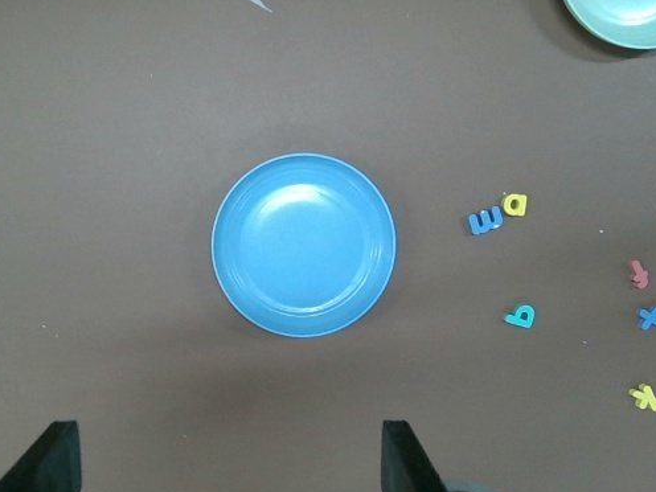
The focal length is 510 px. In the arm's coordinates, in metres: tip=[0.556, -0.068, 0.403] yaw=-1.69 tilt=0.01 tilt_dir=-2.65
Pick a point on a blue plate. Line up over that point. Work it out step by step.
Blue plate: at (303, 240)
Spot straight below the gripper: (253, 259)
Gap right in the image ≈ 0.055 m
Gap up in the image ≈ 0.021 m
Image right, in the arm's axes = (cos(yaw), sin(yaw)) = (cos(-1.69), sin(-1.69)) = (-0.119, -0.993)
Image up, in the arm's axes = (-sin(yaw), cos(yaw)) = (0.993, -0.119)
Move = gap right * image right + gap up * image up = 0.055 * (-0.119, -0.993) + 0.021 * (0.993, -0.119) = (0.014, -0.057) m
Target = tip + move = (0.556, -0.068) + (0.014, -0.057) = (0.570, -0.125) m
Length of the move = sqrt(0.014^2 + (-0.057)^2) = 0.059 m
Lined up before the move (within 0.02 m)? 0.059 >= 0.02, so no
